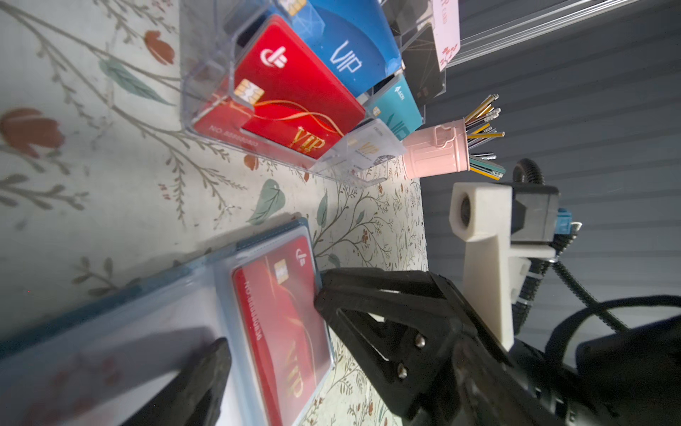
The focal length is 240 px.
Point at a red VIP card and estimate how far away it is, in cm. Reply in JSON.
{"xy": [275, 286], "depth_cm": 12.5}
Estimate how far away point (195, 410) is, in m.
0.08
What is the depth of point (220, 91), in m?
0.10
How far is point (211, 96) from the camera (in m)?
0.10
